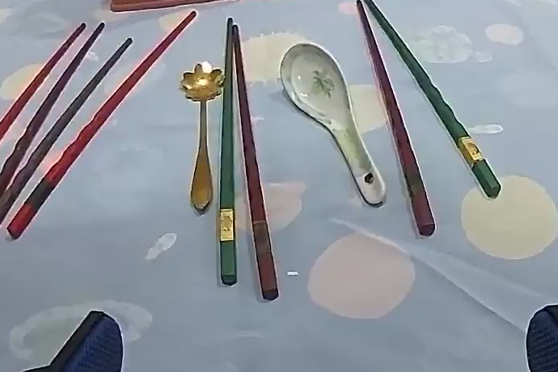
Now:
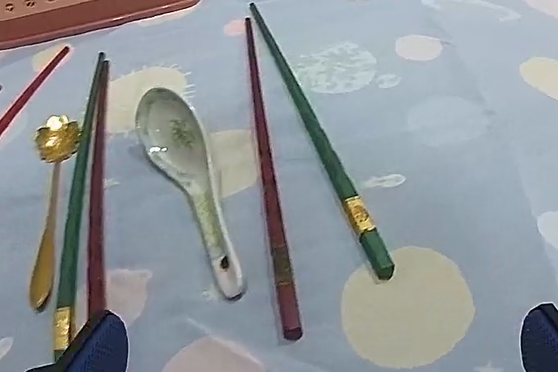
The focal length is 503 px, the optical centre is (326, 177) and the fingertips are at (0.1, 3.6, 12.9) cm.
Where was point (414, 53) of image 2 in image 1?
[501, 38]
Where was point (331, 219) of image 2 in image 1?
[449, 152]
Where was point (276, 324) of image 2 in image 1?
[413, 224]
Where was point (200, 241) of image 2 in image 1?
[343, 163]
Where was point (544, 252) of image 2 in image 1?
out of view
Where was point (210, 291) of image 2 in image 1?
[356, 199]
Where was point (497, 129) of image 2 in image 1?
out of view
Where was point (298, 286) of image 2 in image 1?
[429, 197]
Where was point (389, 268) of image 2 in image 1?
[496, 188]
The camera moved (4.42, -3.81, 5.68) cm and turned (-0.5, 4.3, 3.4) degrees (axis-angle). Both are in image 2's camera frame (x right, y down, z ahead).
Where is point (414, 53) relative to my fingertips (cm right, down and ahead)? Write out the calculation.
In image 1: (501, 38)
Lens distortion: too large to triangulate
Depth by eye ~ 30.5 cm
Right of the camera ~ 5.5 cm
Down from the camera ~ -7.8 cm
Offset = (right, down, depth) - fingertips = (5.5, -7.8, 30.5) - (0.1, 3.6, 12.9) = (5.4, -11.4, 17.6) cm
Would closing now pinch that exact spot? no
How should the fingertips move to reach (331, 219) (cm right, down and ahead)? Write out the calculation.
In image 1: (449, 152)
Lens distortion: small
Without the rotation = (449, 152) rotated by (0.5, -4.3, -3.4) degrees = (408, 142)
Disparity in x = 408 - 331 = 77 px
Pixels from centre = 408 - 326 = 82 px
Depth = (focal length * move right - pixels from centre * move ahead) / disparity = (503 * 4.42 - 82 * 5.68) / 77 = (2223.26 - 465.76) / 77 = 1757.5 / 77 = 22.8 cm
Right of the camera = (x - centre x) * depth / focal length = (331 - 326) * 22.8 / 503 = 0.2 cm
Down from the camera = (y - centre y) * depth / focal length = (219 - 177) * 22.8 / 503 = 1.9 cm
Offset = (right, down, depth) - fingertips = (0.2, 1.9, 22.8) - (0.1, 3.6, 12.9) = (0.1, -1.7, 9.9) cm
Would closing now pinch that exact spot? no
